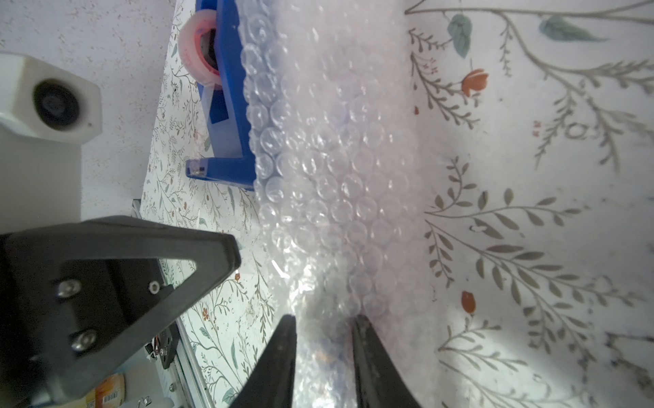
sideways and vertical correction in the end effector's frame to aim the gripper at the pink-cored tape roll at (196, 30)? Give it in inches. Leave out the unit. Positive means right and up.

(-3.5, 4.5)

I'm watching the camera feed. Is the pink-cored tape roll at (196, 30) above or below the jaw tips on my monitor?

above

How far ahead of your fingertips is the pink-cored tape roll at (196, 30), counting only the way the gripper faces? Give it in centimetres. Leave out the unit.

12.6

